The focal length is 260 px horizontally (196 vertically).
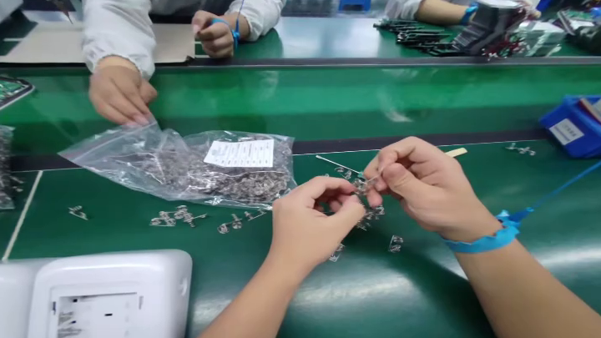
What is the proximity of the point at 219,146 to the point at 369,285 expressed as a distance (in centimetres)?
29.1

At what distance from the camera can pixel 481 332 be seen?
0.778 ft

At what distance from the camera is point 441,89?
3.944ft

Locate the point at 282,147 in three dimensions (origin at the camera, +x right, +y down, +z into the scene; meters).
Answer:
(-0.026, -0.038, 0.387)

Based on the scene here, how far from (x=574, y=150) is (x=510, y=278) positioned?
434mm

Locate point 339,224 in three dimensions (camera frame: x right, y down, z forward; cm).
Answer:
(3.4, 6.4, 22.2)

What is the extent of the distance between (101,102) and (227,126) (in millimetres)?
780

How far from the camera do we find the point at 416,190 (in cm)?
23.2

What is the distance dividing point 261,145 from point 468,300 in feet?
1.128

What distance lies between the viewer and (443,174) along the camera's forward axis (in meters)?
0.225

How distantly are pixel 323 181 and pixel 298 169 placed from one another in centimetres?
14.7

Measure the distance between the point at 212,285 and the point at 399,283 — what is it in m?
0.214

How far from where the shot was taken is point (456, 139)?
1419mm

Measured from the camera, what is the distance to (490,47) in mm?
763

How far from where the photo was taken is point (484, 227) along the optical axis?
22.2 centimetres

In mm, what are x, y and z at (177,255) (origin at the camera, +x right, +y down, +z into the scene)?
(-125, 115, 244)

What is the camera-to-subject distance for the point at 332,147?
43.2 centimetres

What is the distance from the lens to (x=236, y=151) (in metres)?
0.345
